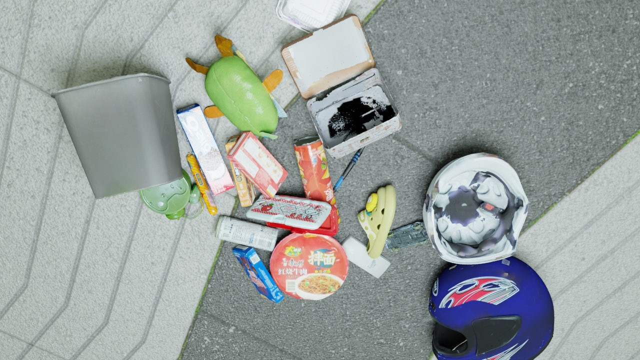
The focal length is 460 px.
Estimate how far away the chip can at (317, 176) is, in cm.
107.8
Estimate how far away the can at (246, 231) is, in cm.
112.2
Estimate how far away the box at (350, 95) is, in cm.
98.5
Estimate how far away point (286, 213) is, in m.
0.999
